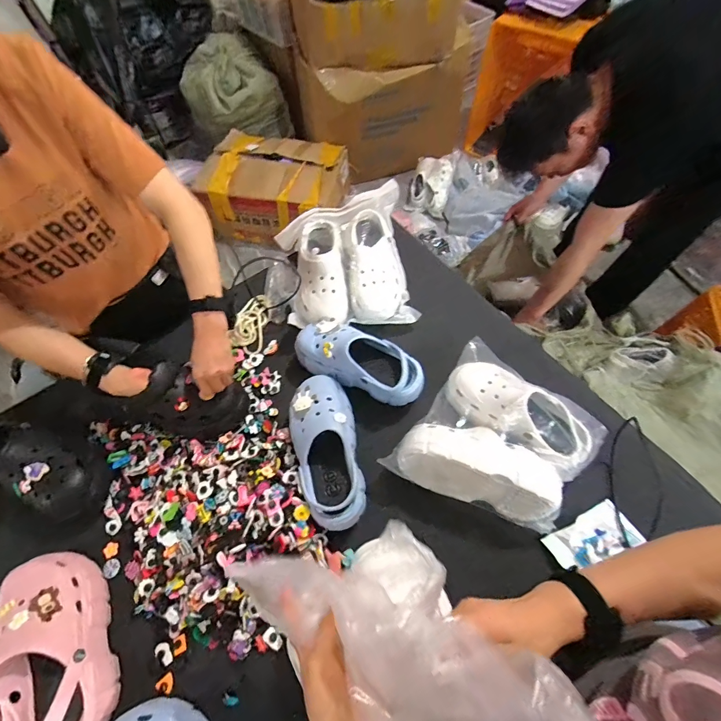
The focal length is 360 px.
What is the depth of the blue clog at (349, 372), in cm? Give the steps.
Opposite edges: (298, 335), (424, 387)
Physical size ~ 26.5 cm
Size in the image = sqrt((424 - 298)**2 + (387 - 335)**2) = 136 px
Distance from the camera = focal length * physical size / size in the image = 360 * 26.5 / 136 = 70.1 cm
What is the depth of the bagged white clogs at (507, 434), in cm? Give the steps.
Opposite edges: (409, 429), (553, 526)
Physical size ~ 29.3 cm
Size in the image = sqrt((553 - 409)**2 + (526 - 429)**2) = 174 px
Distance from the camera = focal length * physical size / size in the image = 360 * 29.3 / 174 = 60.6 cm
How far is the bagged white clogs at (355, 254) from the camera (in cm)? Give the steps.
Opposite edges: (389, 179), (413, 323)
Physical size ~ 32.2 cm
Size in the image = sqrt((413 - 389)**2 + (323 - 179)**2) = 146 px
Distance from the camera = focal length * physical size / size in the image = 360 * 32.2 / 146 = 79.4 cm
